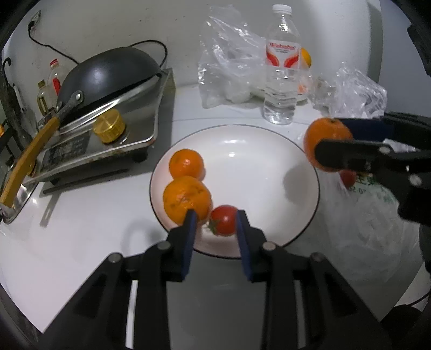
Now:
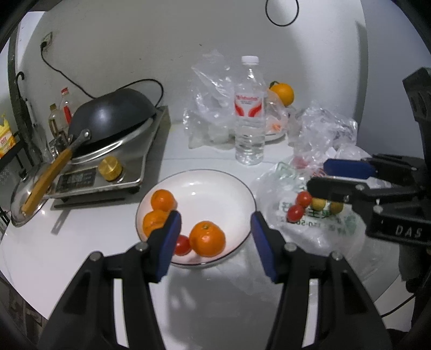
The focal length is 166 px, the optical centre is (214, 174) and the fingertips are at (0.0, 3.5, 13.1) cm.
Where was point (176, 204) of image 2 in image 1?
[204, 170]
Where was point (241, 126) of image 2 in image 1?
[273, 79]
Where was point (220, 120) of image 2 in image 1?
[245, 72]
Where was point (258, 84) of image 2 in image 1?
[292, 34]
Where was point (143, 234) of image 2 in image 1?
[163, 213]
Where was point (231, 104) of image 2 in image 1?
[260, 53]
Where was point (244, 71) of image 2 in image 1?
[275, 19]
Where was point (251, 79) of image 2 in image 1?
[284, 27]
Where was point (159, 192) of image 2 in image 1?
[180, 153]
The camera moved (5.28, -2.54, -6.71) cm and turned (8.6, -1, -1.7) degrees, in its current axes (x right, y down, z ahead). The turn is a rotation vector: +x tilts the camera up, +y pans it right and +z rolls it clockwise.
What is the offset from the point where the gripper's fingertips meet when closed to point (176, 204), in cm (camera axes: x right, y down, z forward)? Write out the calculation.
Match in image 1: (204, 170)
Lens distortion: small
With the camera's turn undone = (204, 170) rotated by (-8.6, 1, 1.7) degrees = (207, 195)
Disparity in x = 207 − 176 = 31 px
Pixels from centre = 207 − 214 = -7 px
Depth = (focal length × move right − pixels from centre × move ahead) ÷ disparity = (166 × 5.28 − (-7) × (-6.71)) ÷ 31 = (876.48 − 46.97) ÷ 31 = 829.51 ÷ 31 = 26.8 cm
Right of the camera ≈ -6.4 cm
Down from the camera ≈ 5.0 cm
Offset = (right, down, depth) − fingertips = (-6.4, 5.0, 26.8) − (0.0, 3.5, 13.1) = (-6.4, 1.5, 13.7) cm
Would closing now pinch that exact spot? no
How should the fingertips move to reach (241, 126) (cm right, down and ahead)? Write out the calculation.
Match in image 1: (273, 79)
Lens distortion: too large to triangulate
Depth ≈ 30.9 cm
Right of the camera ≈ 5.2 cm
Down from the camera ≈ -9.2 cm
Offset = (right, down, depth) − fingertips = (5.2, -9.2, 30.9) − (0.0, 3.5, 13.1) = (5.2, -12.7, 17.8) cm
Would closing now pinch that exact spot? no
